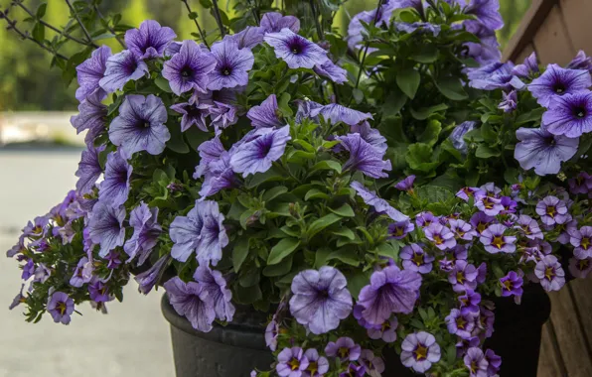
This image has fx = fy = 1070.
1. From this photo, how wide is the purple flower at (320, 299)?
7 cm
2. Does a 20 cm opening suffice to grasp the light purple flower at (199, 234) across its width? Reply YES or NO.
YES
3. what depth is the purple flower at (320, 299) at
106 cm
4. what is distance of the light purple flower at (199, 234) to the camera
112 cm
